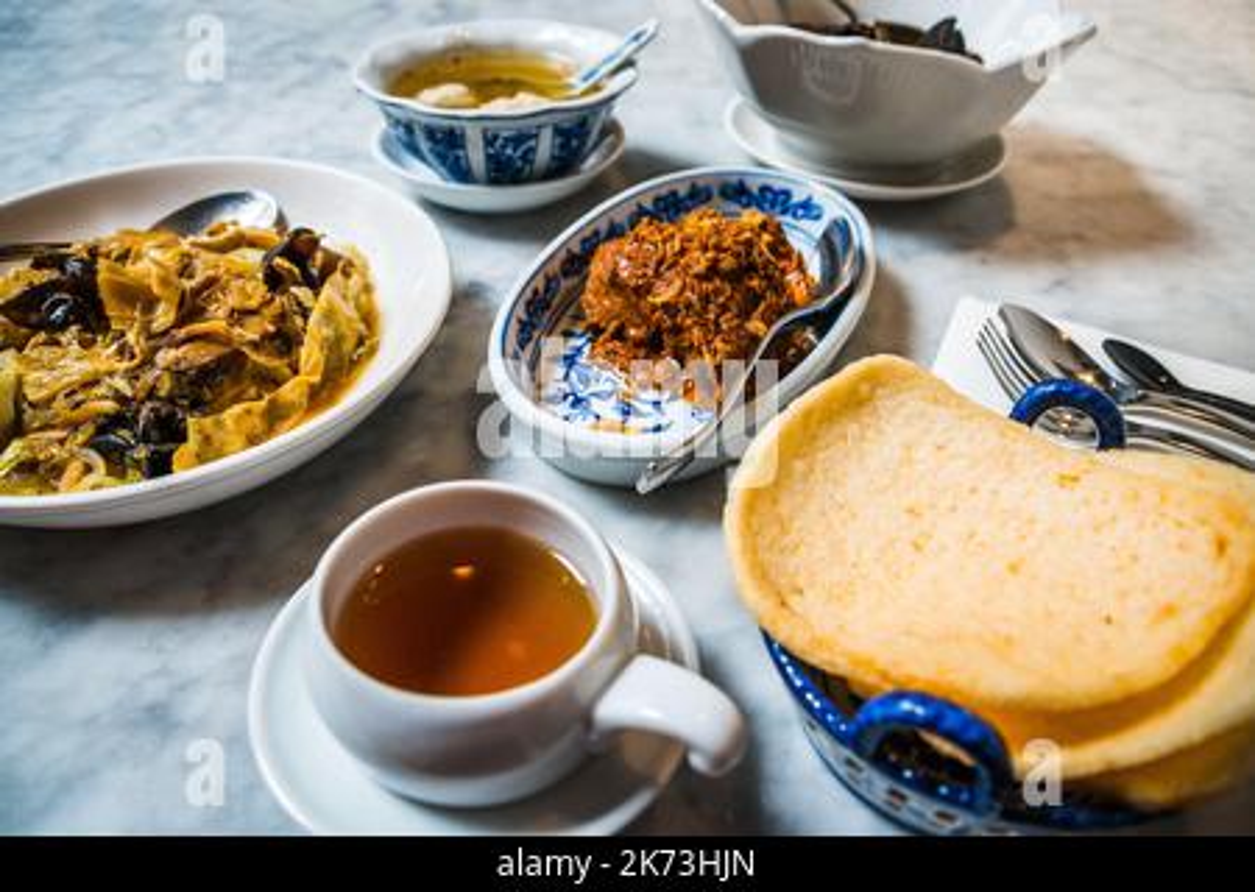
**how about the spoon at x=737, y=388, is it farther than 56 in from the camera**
No.

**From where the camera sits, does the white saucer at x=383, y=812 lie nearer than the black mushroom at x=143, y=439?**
Yes.

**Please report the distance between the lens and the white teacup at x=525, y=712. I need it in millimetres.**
400 mm.

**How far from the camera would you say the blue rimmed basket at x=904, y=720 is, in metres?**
0.387 m.

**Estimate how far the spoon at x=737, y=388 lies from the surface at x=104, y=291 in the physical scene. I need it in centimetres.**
27.9 cm.

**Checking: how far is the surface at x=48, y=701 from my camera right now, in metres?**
0.491 m.

